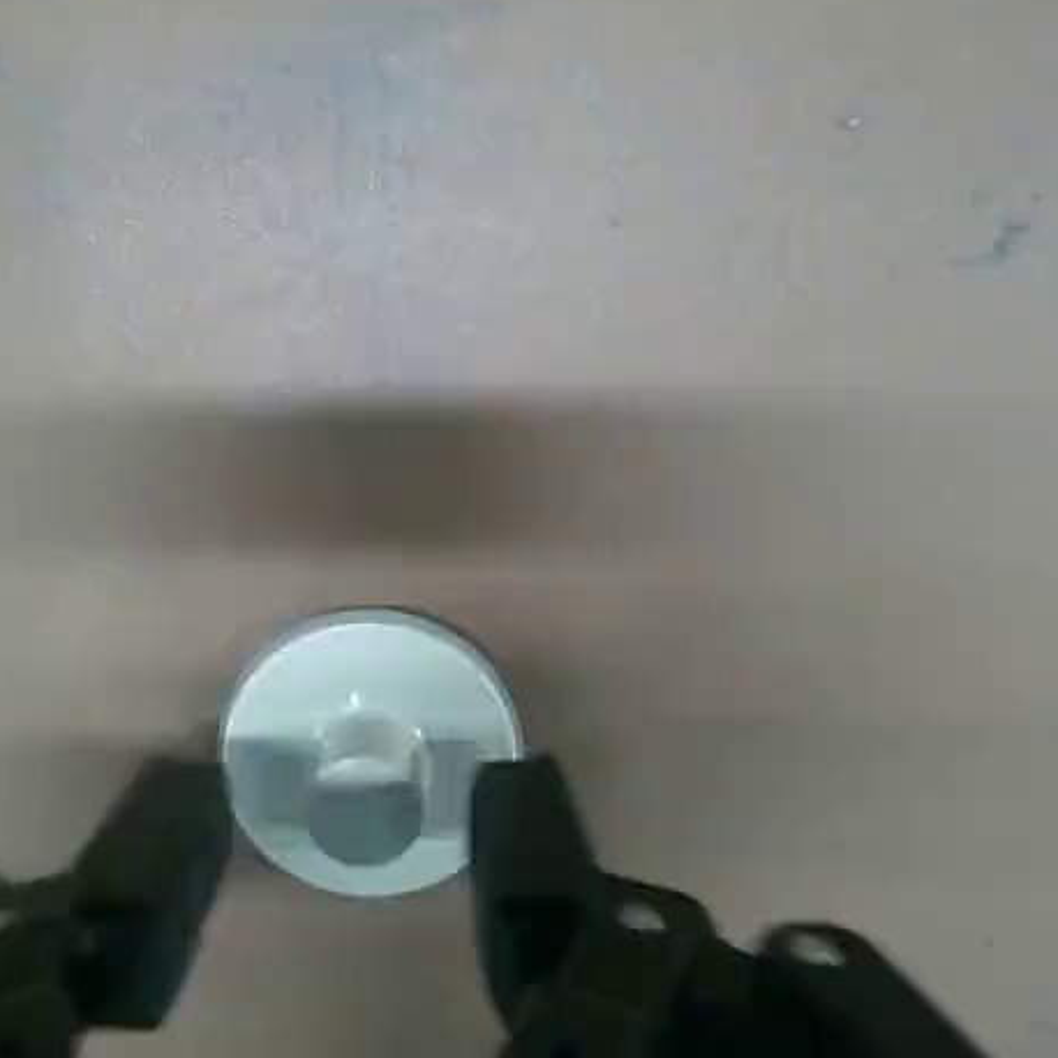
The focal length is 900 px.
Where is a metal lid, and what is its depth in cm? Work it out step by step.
Position in the image: (368, 751)
Edges: (296, 875), (433, 621)
Span in the image = √((433 - 296)² + (875 - 621)²) = 289 px
Real span ≈ 5.9 cm
Distance = focal length × real span / span in the image = 900 × 5.9 / 289 = 18.4 cm
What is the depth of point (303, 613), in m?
0.182
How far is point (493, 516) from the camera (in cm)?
17.8
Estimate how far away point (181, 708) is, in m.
0.186
